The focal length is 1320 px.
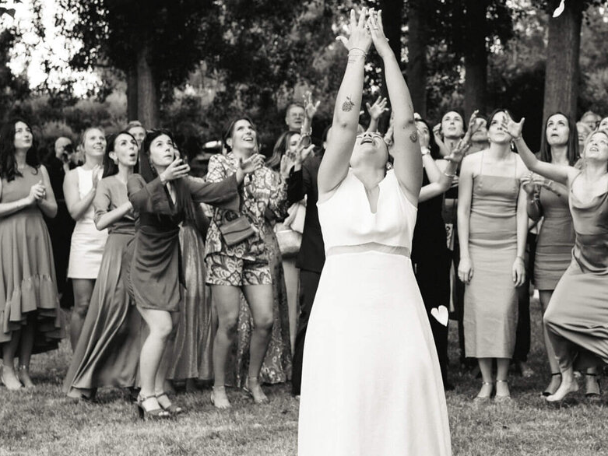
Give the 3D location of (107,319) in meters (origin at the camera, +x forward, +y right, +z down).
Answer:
(9.95, -1.45, 0.68)

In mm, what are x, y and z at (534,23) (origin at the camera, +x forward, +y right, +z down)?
(49564, 8793, -7804)

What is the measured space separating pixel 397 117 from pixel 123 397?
200 inches

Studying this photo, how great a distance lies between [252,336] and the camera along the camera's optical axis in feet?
32.0

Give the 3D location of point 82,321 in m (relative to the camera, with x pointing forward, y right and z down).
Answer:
(10.86, -1.78, 0.76)

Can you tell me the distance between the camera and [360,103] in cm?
555

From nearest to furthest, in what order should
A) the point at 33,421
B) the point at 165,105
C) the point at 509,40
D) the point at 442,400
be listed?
1. the point at 442,400
2. the point at 33,421
3. the point at 509,40
4. the point at 165,105

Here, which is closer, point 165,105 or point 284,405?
point 284,405

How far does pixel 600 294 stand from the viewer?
8.98 m

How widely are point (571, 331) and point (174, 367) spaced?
10.4 ft

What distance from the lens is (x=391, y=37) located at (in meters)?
23.7

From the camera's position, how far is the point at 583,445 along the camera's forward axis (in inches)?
308

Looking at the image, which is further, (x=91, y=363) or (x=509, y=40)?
(x=509, y=40)

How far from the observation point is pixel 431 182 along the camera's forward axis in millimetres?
9702

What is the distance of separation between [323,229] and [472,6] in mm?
17373

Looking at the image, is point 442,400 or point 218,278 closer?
point 442,400

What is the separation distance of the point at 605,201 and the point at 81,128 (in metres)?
38.0

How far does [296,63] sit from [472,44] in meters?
7.21

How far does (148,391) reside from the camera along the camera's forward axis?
9.17 meters

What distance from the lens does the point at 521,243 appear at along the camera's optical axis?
31.4ft

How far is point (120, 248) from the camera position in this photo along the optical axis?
394 inches

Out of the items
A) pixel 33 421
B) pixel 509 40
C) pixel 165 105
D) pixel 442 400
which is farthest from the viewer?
pixel 165 105

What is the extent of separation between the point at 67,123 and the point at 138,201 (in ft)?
119
